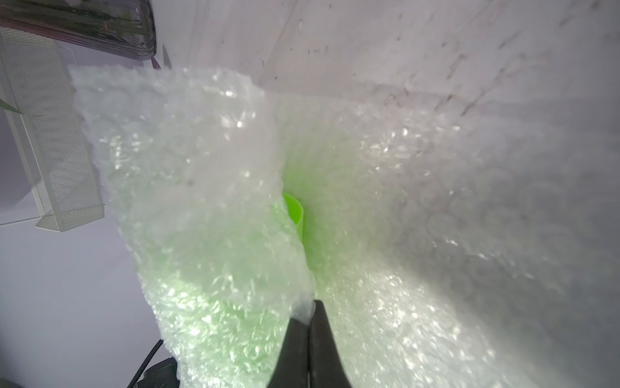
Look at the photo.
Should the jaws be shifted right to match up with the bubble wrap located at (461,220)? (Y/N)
Y
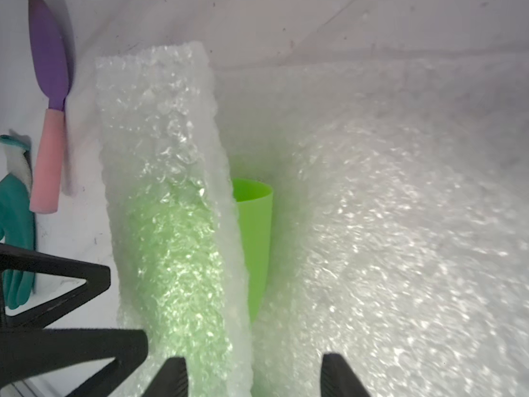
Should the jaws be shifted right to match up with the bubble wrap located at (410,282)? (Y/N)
Y
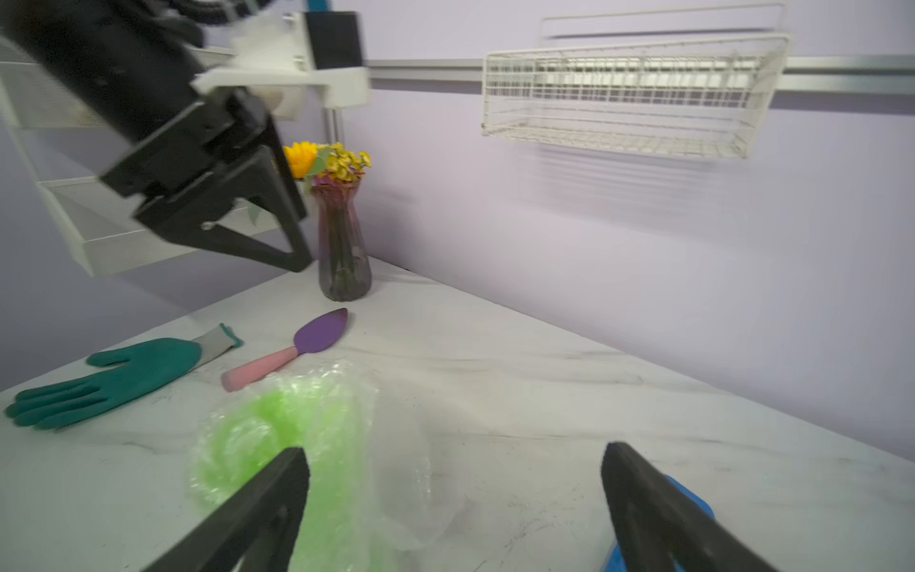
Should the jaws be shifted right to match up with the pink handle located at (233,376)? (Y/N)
N
